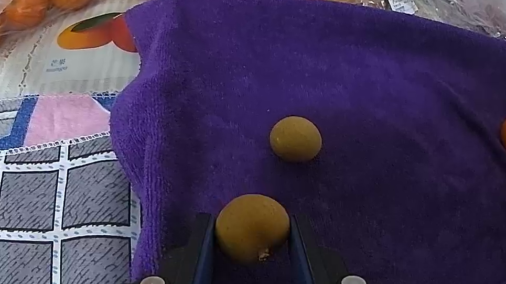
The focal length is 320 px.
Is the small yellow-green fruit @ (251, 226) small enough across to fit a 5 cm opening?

yes

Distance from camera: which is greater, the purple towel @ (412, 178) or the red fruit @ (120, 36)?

red fruit

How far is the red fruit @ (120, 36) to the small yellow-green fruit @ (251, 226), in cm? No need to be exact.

17

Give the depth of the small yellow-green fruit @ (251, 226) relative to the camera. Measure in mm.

104

